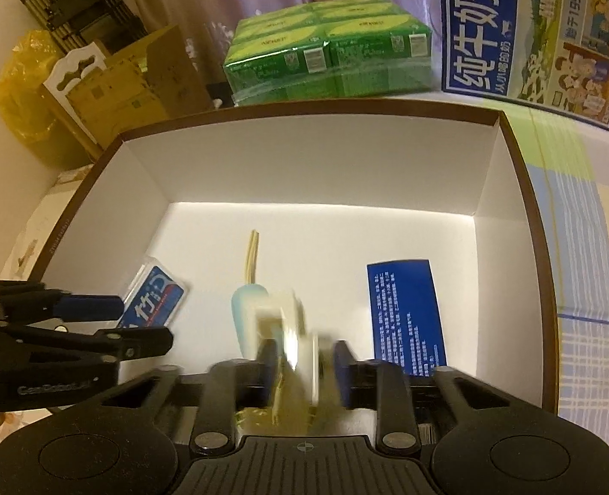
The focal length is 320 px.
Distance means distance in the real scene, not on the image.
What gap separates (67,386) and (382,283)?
16.9 cm

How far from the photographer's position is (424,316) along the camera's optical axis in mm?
165

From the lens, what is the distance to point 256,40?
1.227 feet

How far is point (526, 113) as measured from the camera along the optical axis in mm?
331

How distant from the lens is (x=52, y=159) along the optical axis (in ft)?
3.610

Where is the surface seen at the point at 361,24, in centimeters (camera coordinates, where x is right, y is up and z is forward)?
(7.4, 29.6, 34.3)

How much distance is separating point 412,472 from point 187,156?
0.302 m

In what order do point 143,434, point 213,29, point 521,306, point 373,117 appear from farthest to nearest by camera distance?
point 213,29 > point 373,117 > point 521,306 > point 143,434

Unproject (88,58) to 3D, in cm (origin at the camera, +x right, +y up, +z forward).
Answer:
(-87.5, 79.3, 91.6)

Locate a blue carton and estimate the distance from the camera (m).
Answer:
(406, 313), 0.168 m

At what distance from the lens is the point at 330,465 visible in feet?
0.157

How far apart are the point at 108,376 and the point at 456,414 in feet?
0.430

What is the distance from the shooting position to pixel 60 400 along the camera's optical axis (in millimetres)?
89

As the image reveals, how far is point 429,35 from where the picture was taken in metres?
0.312

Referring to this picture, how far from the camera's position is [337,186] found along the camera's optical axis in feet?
0.920

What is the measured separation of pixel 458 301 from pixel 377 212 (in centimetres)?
11.0

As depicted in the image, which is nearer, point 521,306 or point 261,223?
point 521,306

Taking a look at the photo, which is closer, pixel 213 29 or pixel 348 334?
pixel 348 334

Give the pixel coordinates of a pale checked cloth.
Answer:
(584, 240)
